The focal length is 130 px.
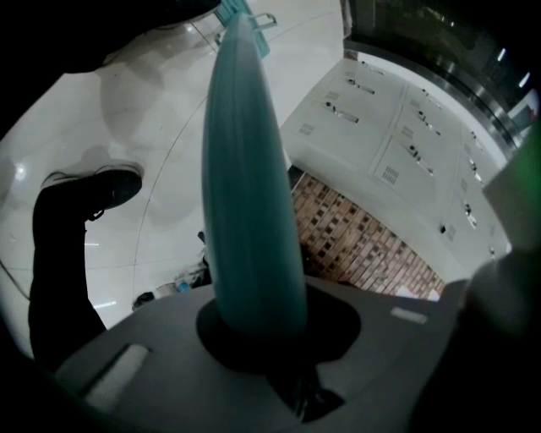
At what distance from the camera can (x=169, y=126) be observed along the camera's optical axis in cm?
26.1

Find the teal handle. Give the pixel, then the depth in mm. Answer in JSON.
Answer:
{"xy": [249, 187], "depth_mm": 59}

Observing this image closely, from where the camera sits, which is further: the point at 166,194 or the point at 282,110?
the point at 282,110

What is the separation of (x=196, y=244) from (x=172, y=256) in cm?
14.2

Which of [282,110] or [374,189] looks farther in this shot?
[282,110]

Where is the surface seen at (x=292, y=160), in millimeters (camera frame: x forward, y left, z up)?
(863, -146, 392)

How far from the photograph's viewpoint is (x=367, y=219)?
751 mm

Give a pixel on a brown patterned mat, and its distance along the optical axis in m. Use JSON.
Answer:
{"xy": [363, 241], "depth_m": 0.752}

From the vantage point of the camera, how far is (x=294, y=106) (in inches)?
21.68

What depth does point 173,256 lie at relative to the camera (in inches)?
21.57

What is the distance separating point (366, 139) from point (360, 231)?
58.1 centimetres

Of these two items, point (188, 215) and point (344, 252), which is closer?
point (188, 215)

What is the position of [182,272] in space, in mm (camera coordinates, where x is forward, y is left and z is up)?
(665, 562, -364)

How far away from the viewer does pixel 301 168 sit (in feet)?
2.971

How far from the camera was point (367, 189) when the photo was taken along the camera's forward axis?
1.644 ft

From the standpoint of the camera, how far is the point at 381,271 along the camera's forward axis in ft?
2.246

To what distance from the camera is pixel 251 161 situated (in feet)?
0.196

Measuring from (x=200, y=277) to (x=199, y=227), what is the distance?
0.541 metres

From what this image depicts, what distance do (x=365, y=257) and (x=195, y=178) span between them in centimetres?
107.0
